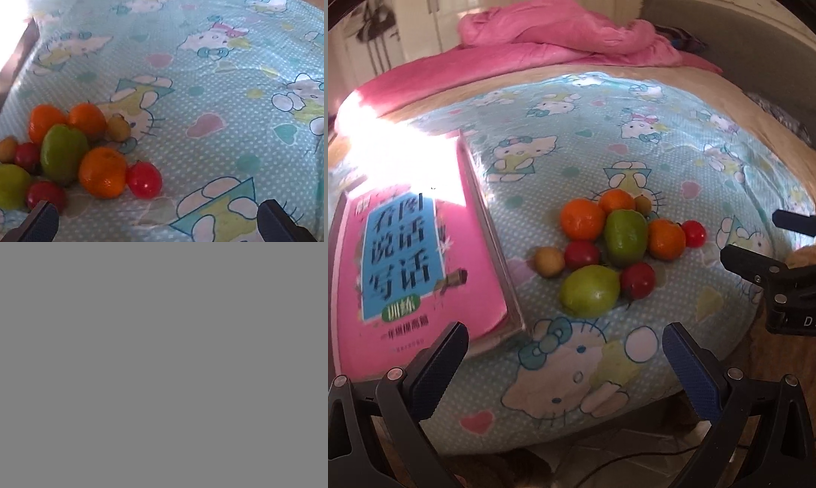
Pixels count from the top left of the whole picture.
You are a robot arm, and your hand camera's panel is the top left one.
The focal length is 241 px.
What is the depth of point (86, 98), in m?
0.257
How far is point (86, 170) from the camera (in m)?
0.182
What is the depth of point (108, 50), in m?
0.310
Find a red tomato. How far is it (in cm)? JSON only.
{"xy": [143, 180], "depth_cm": 17.6}
